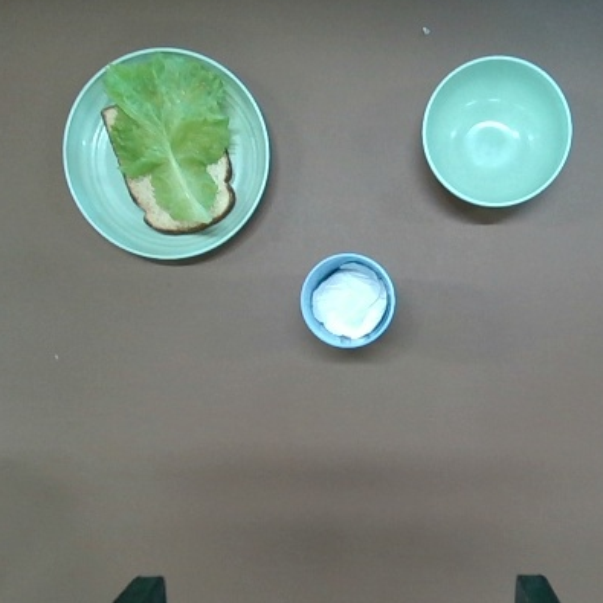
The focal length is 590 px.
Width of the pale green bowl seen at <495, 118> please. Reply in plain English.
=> Roughly 0.134 m.
